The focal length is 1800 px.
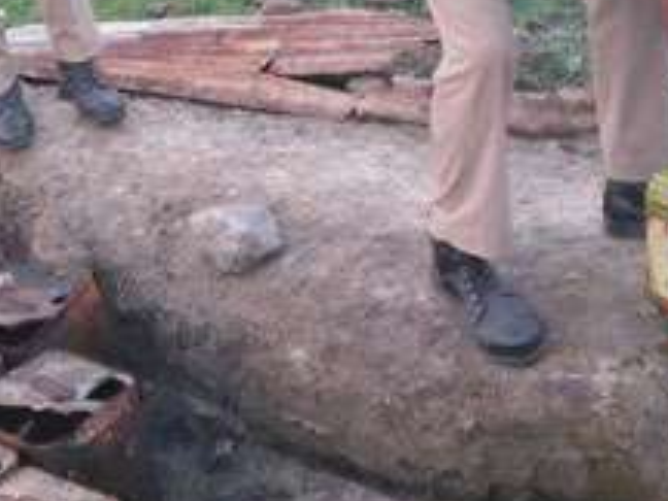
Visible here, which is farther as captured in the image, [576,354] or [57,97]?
[57,97]

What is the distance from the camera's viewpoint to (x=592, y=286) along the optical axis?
4.74m

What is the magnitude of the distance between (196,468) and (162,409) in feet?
0.81

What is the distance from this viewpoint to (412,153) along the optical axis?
5589 mm

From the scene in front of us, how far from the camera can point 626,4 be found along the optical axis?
4.62m

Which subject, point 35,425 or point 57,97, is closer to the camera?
point 35,425

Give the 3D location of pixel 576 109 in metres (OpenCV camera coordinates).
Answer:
(0.76, -0.44, 5.67)

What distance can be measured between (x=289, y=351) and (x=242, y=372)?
183 millimetres

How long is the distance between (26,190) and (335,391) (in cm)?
134

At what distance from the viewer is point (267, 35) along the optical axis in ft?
20.4

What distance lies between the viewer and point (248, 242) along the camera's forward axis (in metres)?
5.08

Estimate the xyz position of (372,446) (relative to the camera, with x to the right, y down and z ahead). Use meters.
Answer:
(0.10, 0.52, 4.84)

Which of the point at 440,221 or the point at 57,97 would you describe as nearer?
the point at 440,221

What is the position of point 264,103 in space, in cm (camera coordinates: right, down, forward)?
(-23, -48, 585)

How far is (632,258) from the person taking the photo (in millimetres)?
4835

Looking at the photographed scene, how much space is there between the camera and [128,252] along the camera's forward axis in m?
5.31

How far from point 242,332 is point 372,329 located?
0.42m

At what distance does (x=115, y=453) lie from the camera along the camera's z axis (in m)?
4.47

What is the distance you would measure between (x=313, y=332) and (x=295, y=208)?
485mm

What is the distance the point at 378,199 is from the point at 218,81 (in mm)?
922

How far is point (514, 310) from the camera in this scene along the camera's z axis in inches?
180
